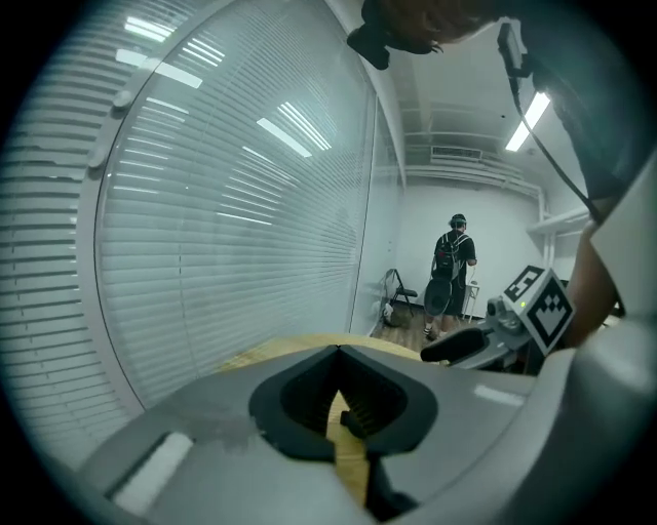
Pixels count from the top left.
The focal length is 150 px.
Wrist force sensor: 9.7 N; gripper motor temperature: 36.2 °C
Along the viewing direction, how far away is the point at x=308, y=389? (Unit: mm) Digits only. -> 67
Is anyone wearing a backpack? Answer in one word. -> Yes
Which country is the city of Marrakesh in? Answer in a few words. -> Morocco
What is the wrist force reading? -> 9.7 N
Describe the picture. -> A fisheye view over a gripper shows a room with a large glass panel and blinds on the left, a person with a backpack near the far wall, and part of another person close by at the top right.
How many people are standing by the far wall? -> One person is standing by the far wall.
